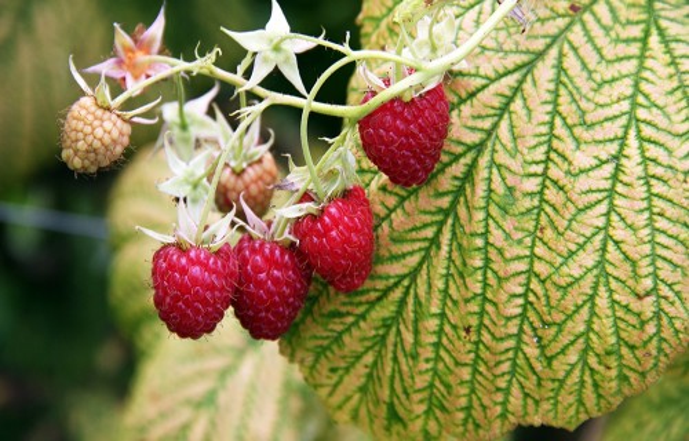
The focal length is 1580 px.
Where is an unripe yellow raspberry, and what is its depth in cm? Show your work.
Position in the image: (93, 137)
Opposite edges: (84, 172), (99, 106)
Size in pixels = √((99 - 84)² + (172 - 106)²) = 68 px
Real size ≈ 1.4 cm
Depth = focal length × real size / size in pixels = 1580 × 1.4 / 68 = 32.5 cm
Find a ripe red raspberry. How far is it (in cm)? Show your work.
Position in the image: (269, 287)
Opposite edges: (268, 240), (270, 339)
Size in pixels = √((270 - 268)² + (339 - 240)²) = 99 px
Real size ≈ 2.2 cm
Depth = focal length × real size / size in pixels = 1580 × 2.2 / 99 = 35.1 cm
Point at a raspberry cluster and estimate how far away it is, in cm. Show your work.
Position in the image: (265, 272)
Opposite edges: (157, 308), (372, 233)
Size in pixels = √((372 - 157)² + (308 - 233)²) = 228 px
Real size ≈ 4.9 cm
Depth = focal length × real size / size in pixels = 1580 × 4.9 / 228 = 34.0 cm
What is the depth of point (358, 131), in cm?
34.2
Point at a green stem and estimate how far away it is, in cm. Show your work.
Position in the image: (222, 164)
Opposite edges: (194, 239), (266, 99)
Size in pixels = √((266 - 194)² + (239 - 99)²) = 157 px
Real size ≈ 3.3 cm
Depth = focal length × real size / size in pixels = 1580 × 3.3 / 157 = 33.2 cm
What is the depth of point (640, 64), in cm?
35.3
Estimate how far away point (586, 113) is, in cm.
35.3
